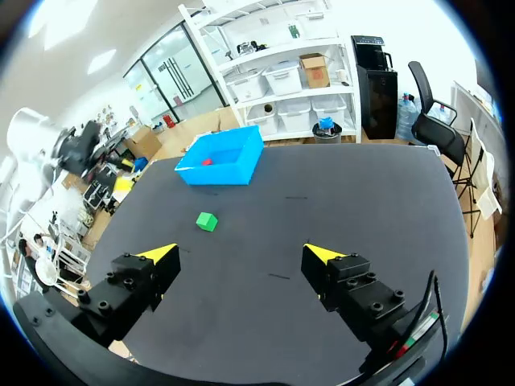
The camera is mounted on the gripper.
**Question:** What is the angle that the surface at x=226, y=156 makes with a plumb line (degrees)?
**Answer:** Around 88°.

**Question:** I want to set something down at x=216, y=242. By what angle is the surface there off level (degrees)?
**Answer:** Around 0°.

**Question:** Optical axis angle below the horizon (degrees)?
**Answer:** Around 45°.

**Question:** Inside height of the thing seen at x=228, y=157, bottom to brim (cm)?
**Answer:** Around 7.0 centimeters.

